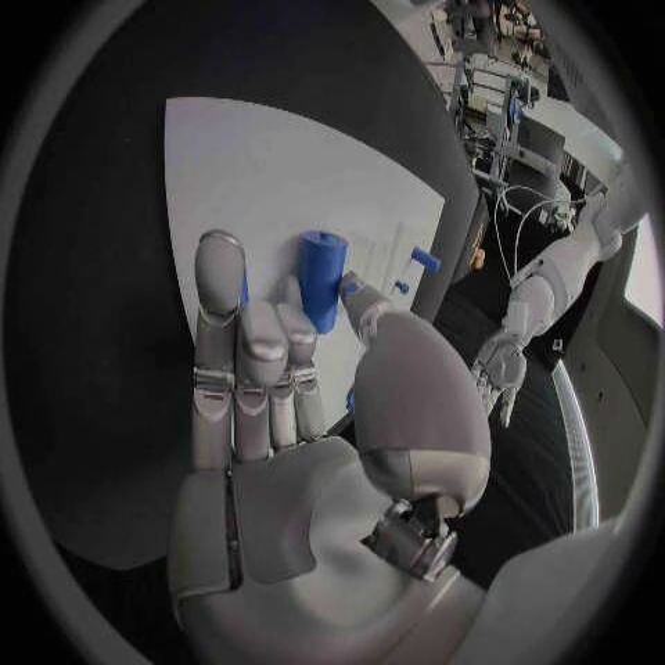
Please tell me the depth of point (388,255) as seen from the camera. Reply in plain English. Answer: Relative to the camera, point (388,255) sits at a depth of 8.5 inches.
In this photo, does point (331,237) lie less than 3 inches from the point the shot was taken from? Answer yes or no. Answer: no
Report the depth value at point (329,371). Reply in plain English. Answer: The z-distance from the camera to point (329,371) is 9.9 inches.
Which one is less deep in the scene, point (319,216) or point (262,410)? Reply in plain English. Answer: Checking point (319,216) against point (262,410), the one with less depth is point (262,410).
